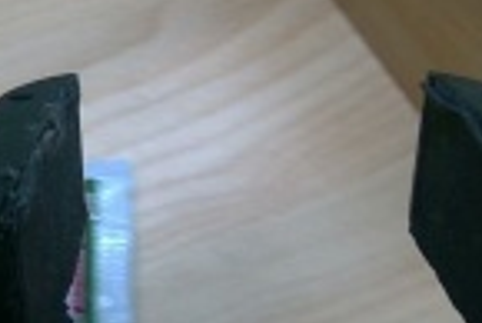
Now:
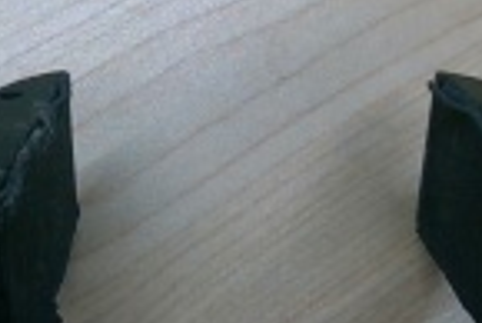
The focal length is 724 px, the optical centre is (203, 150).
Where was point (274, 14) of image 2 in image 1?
out of view
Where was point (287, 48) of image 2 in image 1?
out of view
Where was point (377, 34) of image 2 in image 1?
out of view
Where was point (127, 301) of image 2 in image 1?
out of view
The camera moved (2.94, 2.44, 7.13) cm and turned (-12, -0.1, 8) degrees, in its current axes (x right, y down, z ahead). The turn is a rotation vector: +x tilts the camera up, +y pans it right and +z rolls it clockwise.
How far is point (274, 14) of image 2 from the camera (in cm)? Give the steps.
In image 1: out of view, so can't triangulate
Depth ≈ 12.0 cm
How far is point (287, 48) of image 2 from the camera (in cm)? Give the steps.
In image 1: out of view, so can't triangulate
Depth ≈ 11.8 cm
